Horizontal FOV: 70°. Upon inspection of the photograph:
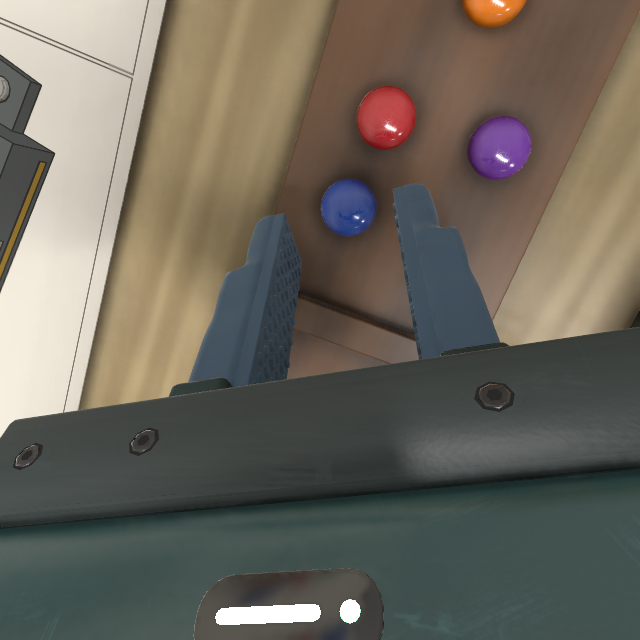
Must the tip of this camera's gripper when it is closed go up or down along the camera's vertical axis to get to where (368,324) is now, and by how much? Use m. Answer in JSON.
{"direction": "down", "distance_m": 0.032}

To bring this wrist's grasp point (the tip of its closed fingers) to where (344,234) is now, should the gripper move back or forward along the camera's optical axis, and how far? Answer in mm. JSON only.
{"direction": "forward", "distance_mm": 31}

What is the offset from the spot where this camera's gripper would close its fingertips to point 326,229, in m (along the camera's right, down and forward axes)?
(-0.005, -0.007, 0.038)

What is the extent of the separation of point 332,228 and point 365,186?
0.066ft

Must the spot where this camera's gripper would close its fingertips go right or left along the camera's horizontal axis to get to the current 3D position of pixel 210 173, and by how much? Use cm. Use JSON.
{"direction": "left", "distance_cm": 5.5}

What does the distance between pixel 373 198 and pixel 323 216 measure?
0.02 metres

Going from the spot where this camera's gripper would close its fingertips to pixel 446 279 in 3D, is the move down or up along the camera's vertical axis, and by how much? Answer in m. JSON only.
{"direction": "down", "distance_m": 0.022}

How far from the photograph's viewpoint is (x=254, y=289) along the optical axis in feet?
0.38

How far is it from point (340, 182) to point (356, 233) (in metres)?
0.02

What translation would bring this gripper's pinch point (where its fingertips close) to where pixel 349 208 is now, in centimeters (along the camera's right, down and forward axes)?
(0.3, -1.2, 2.5)

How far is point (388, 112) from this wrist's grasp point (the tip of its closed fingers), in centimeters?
4.9

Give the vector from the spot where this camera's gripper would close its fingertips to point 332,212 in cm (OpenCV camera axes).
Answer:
(-0.3, -1.1, 2.7)

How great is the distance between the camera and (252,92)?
7.28 inches

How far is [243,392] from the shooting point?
0.232 ft

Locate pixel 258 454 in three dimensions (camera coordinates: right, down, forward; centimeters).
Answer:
(-0.8, 1.8, 6.1)

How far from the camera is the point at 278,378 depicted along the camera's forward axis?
0.356 feet

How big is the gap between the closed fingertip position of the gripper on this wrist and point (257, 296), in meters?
0.05

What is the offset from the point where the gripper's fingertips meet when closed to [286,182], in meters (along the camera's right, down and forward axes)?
(-0.022, -0.025, 0.035)

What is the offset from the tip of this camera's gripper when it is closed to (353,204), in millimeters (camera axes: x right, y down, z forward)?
(5, -14, 24)

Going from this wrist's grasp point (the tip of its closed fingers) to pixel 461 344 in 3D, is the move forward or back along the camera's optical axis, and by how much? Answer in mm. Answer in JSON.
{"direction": "back", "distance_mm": 66}
